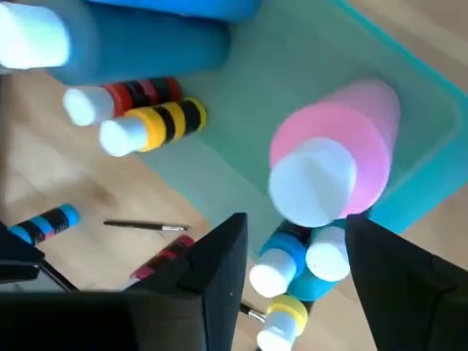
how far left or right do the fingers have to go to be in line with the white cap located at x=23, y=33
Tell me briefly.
Roughly 11.2 centimeters to the left.
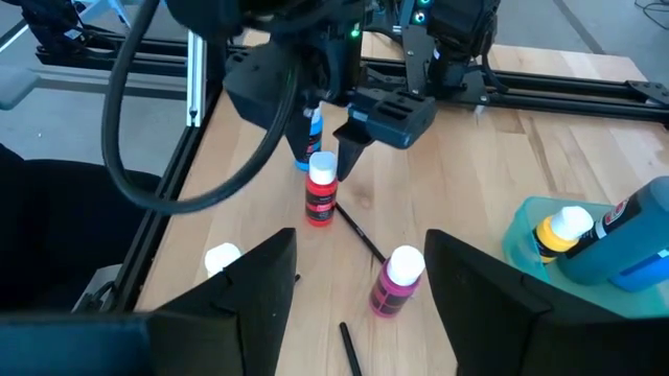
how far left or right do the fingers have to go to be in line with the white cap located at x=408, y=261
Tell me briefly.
Roughly 4.9 centimeters to the right.
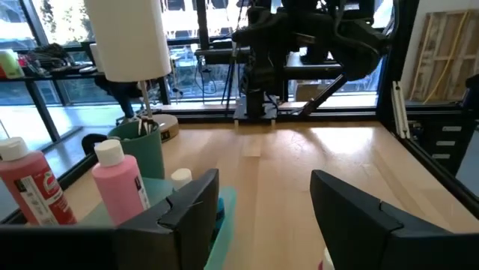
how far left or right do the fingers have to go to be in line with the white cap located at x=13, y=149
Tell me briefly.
Roughly 29.9 centimeters to the left.
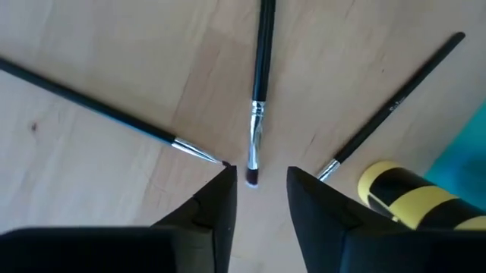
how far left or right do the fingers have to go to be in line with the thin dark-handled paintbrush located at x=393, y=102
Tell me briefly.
Roughly 8.3 centimeters to the right.
